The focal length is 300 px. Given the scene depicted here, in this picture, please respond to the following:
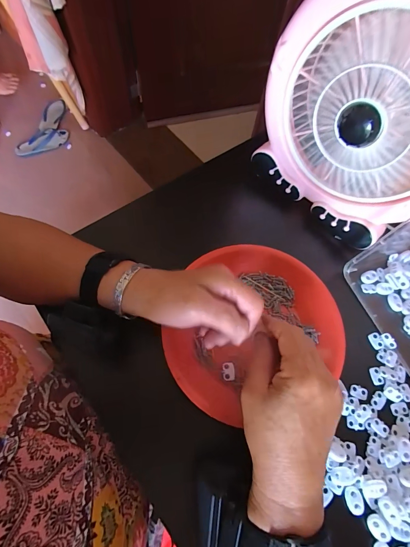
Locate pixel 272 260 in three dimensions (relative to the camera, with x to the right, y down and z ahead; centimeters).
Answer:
(8.3, -1.6, 36.3)

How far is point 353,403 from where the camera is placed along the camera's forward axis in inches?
12.79

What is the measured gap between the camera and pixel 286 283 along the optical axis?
36.4 cm

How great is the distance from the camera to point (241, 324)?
0.844 ft

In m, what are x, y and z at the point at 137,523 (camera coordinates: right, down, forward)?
(-0.065, 0.241, 0.286)

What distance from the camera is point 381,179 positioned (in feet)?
1.080

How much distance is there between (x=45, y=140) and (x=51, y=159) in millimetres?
84

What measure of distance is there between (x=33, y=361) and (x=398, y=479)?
367 millimetres

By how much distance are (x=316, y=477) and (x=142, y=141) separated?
5.090 feet

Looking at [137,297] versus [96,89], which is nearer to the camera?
[137,297]

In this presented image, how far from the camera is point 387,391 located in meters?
0.330

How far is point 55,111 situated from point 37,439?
1.675m

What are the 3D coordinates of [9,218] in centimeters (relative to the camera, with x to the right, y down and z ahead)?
(-20.6, -5.8, 31.3)

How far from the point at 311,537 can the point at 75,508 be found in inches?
6.61

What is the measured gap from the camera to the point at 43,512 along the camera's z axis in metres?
0.199

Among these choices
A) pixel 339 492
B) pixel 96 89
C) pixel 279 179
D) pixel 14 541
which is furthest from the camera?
pixel 96 89

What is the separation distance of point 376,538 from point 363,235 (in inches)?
12.36

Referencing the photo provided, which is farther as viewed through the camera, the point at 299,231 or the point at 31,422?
the point at 299,231

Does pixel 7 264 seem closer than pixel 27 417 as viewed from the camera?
No

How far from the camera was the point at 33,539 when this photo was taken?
18.7 cm

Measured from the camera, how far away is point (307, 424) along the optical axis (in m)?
0.215

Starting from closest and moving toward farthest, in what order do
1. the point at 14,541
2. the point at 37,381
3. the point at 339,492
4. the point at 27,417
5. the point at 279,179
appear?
the point at 14,541 → the point at 27,417 → the point at 37,381 → the point at 339,492 → the point at 279,179

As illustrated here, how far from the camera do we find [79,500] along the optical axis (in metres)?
0.219
